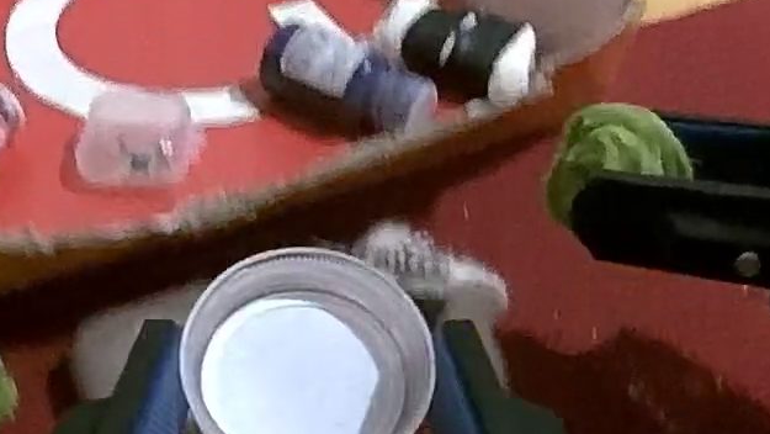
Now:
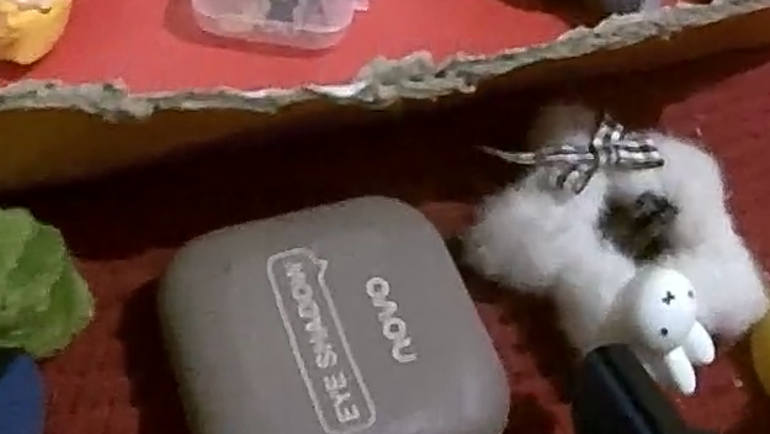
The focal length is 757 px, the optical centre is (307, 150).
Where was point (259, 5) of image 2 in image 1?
[124, 164]
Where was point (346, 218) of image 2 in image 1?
[185, 303]
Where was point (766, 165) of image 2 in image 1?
[525, 232]
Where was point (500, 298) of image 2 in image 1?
hidden
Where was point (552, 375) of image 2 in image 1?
hidden
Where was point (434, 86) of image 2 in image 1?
[225, 214]
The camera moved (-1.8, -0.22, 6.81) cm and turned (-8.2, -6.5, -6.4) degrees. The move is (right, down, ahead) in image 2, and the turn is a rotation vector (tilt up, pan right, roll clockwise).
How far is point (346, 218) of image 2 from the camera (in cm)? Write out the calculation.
In image 1: (185, 303)
Lens distortion: small
Without the rotation = (185, 303) rotated by (8.2, 6.5, 6.4) degrees = (263, 182)
Disparity in x = 263 - 346 = -83 px
Pixels from centre = 263 - 307 = -44 px
Depth = (focal length * move right - pixels from centre * move ahead) / disparity = (757 * (-1.8) - (-44) * 6.81) / (-83) = (-1362.6 - (-299.64)) / (-83) = -1062.96 / (-83) = 12.8 cm
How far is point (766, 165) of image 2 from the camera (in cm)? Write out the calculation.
In image 1: (525, 232)
Lens distortion: too large to triangulate
Depth by eye: about 16.6 cm
